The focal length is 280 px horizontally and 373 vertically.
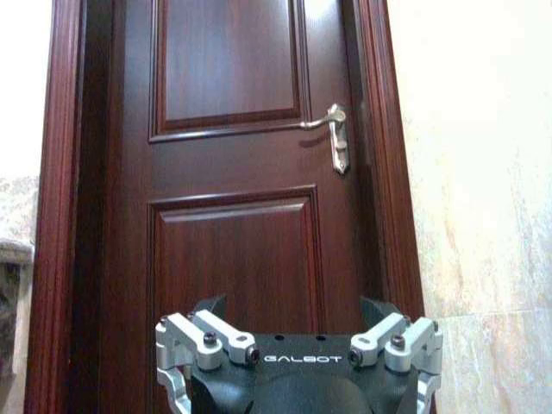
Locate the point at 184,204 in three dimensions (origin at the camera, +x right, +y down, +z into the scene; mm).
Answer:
(-252, -11, 742)

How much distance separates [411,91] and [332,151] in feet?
0.71

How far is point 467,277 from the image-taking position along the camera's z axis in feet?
2.01

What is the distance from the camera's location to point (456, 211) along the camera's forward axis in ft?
2.08

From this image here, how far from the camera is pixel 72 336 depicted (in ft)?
1.95

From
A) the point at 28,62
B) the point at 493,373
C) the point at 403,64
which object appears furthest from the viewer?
the point at 28,62

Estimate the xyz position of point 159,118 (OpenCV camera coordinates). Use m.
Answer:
(-0.333, -0.190, 0.776)

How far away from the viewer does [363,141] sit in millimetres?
706

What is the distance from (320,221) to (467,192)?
338 millimetres

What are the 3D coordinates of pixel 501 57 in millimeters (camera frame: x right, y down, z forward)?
(536, -278, 682)

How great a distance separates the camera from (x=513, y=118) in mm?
659

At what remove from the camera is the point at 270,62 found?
2.639 feet

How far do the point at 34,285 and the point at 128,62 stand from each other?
1.624 ft

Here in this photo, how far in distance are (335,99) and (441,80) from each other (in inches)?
10.16

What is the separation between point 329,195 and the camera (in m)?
0.74

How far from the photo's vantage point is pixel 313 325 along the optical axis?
0.71 metres

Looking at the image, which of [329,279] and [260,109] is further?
[260,109]

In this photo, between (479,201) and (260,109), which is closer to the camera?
(479,201)

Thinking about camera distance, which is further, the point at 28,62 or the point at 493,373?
the point at 28,62

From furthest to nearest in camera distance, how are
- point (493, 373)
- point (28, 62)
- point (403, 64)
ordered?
point (28, 62), point (403, 64), point (493, 373)

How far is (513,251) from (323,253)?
1.359 feet

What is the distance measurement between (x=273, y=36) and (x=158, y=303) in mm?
633

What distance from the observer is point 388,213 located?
2.050 ft
